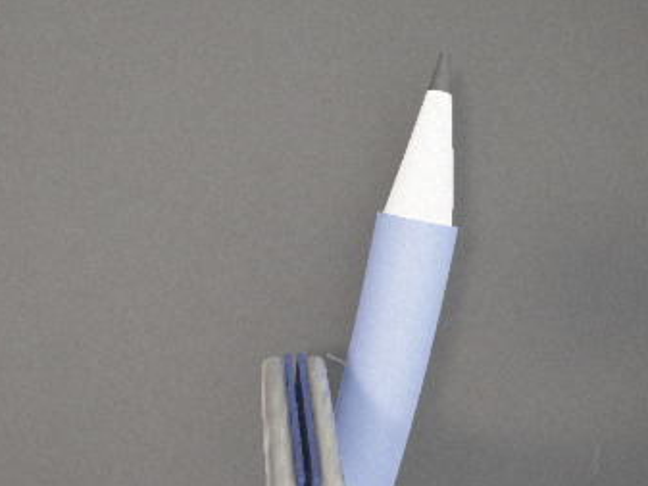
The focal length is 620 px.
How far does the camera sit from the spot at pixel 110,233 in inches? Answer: 3.8 inches.
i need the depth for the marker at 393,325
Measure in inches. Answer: 3.9 inches.
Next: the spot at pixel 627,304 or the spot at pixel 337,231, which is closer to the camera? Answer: The spot at pixel 337,231.
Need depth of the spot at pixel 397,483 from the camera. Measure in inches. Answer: 4.7 inches.
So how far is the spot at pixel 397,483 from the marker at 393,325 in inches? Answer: 1.6 inches.
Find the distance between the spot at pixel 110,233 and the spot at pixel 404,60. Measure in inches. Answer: 2.3 inches.
